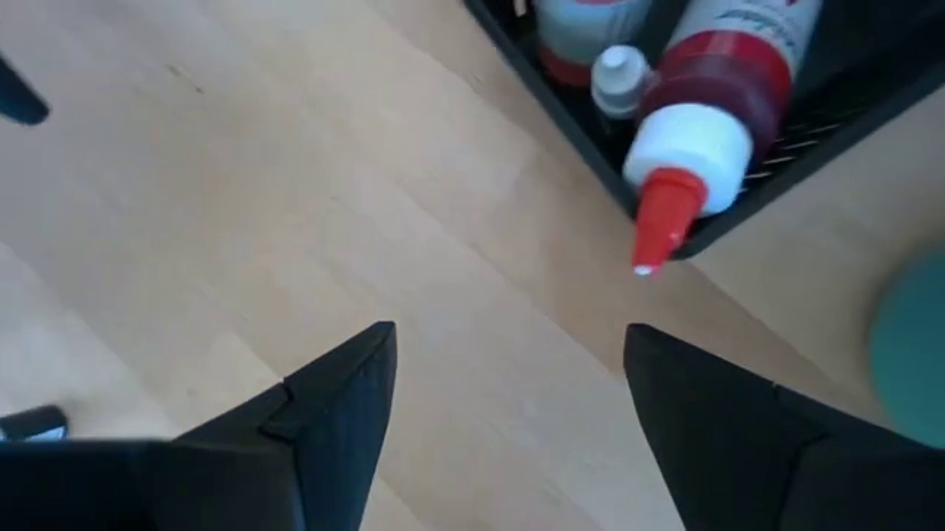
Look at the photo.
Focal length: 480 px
From the gripper's fingertips, is the red squeeze bottle seen at (716, 96) at most 10 cm away in a straight line?
=> yep
Is the straight-line distance from the robot's fingertips to the black basket seen at (854, 49) more than 7 cm?
=> yep
